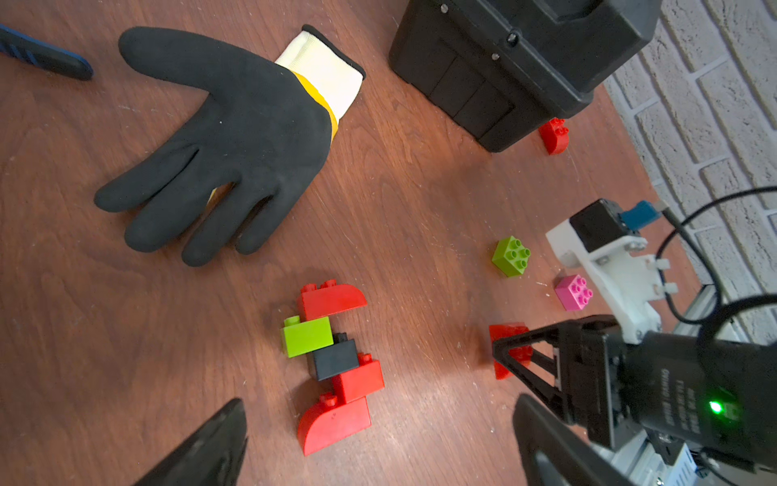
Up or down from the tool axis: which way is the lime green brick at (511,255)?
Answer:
down
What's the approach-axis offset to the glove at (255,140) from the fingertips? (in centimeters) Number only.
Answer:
17.9
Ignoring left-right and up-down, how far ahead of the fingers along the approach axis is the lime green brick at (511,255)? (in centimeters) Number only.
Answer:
20.8
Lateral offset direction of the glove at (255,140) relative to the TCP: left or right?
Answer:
left
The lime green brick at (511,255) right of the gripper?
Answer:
Yes
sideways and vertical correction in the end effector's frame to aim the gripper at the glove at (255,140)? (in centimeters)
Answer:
10.6 to the left, then 6.2 up
